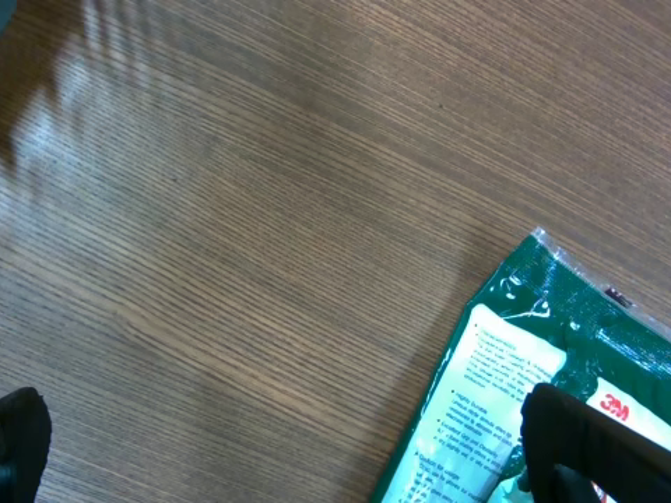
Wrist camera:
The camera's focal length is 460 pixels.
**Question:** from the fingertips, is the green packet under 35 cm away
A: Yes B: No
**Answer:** A: Yes

